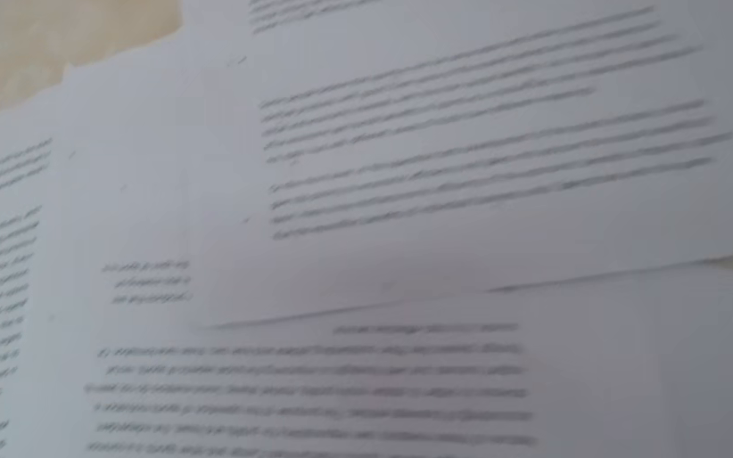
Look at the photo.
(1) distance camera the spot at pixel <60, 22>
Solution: around 27.5 centimetres
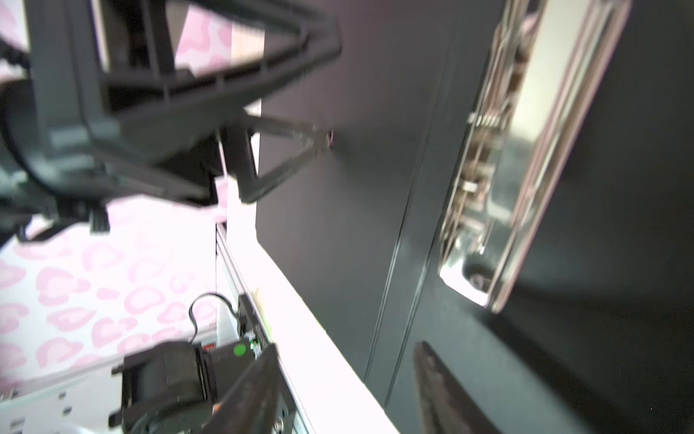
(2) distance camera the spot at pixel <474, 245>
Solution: around 10.5 centimetres
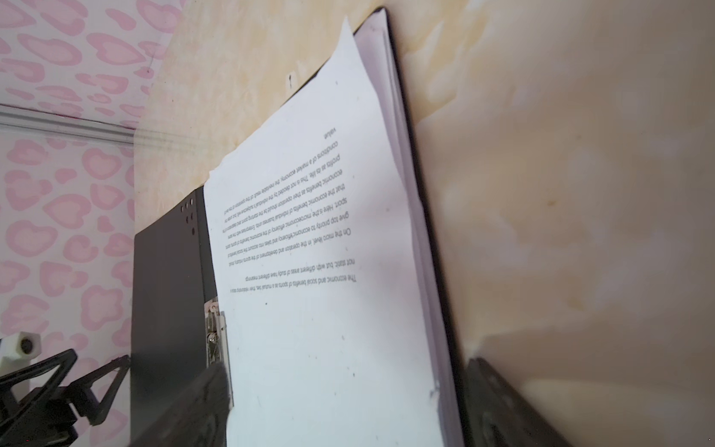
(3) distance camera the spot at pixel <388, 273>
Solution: around 11.9 centimetres
